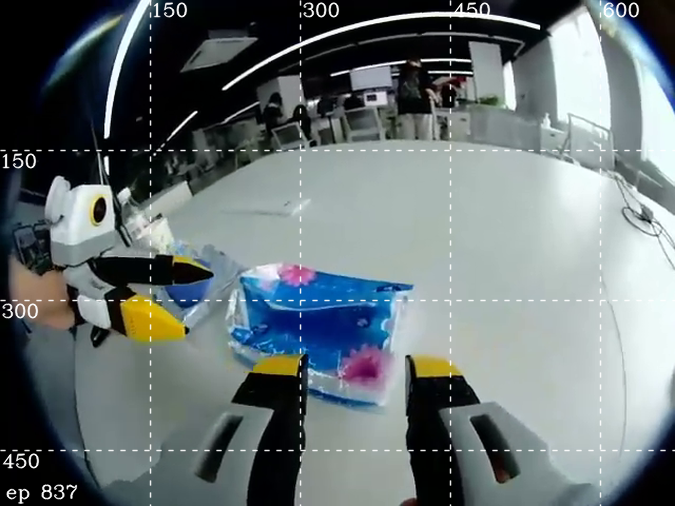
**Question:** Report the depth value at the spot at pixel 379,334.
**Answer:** About 13.6 cm from the camera.

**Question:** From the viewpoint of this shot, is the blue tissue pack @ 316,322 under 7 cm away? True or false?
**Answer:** false

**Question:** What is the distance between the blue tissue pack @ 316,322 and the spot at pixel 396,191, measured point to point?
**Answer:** They're about 27.4 cm apart.

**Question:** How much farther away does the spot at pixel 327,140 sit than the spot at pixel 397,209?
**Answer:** The spot at pixel 327,140 sits 298.5 cm further back.

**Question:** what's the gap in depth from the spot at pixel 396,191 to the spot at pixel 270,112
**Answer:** By about 230.9 cm.

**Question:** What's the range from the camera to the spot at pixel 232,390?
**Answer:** Estimated at 13.1 cm.

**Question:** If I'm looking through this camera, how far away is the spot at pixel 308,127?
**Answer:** I'd estimate 270.1 cm.

